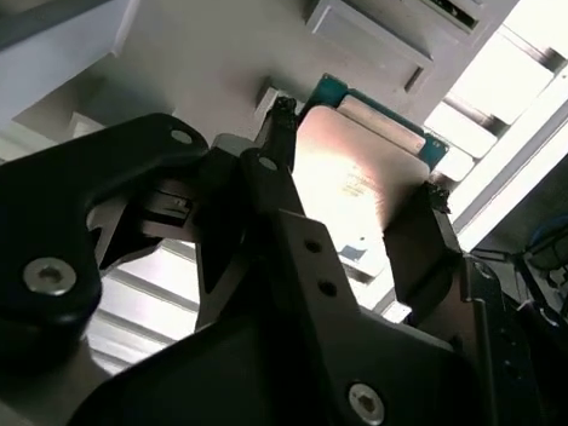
Question: Estimate the camera's range to the point at column 541, row 139. Answer in centimetres. Round it. Answer in JSON.
Answer: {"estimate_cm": 24}

Question: How far do you reckon the point at column 451, row 240 is from the point at column 257, row 168, in centimetres? Round it. Answer in JSON.
Answer: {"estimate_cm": 6}

Question: How far from the point at column 439, row 10 is the point at column 541, row 139, in centimetres? Round it. Answer in JSON.
Answer: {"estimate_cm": 10}

